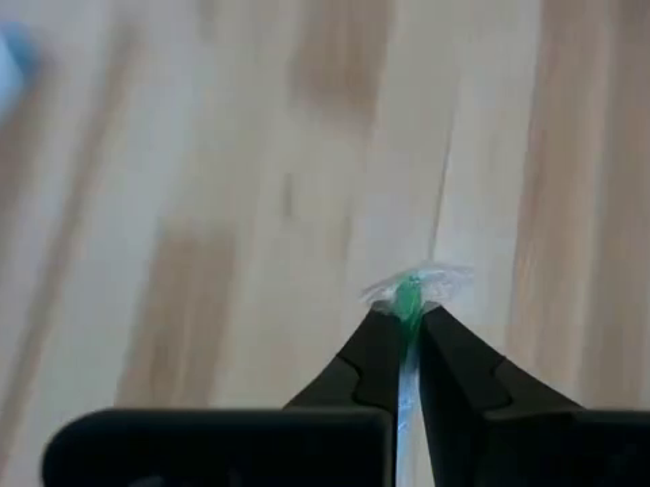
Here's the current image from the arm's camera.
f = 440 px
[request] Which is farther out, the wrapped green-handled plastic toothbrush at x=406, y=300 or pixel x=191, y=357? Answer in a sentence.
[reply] Of the wrapped green-handled plastic toothbrush at x=406, y=300 and pixel x=191, y=357, the more remote from the camera is pixel x=191, y=357.
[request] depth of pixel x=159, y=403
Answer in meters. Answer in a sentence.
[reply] Relative to the camera, pixel x=159, y=403 sits at a depth of 0.202 meters.
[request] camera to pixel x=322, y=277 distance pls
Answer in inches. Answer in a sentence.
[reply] The distance between the lens and pixel x=322, y=277 is 8.5 inches.
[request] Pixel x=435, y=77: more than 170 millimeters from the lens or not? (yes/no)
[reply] Yes.
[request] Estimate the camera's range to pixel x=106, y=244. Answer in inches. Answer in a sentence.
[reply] From the lens, pixel x=106, y=244 is about 8.3 inches away.
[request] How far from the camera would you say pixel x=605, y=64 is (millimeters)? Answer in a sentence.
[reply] The camera is separated from pixel x=605, y=64 by 244 millimeters.
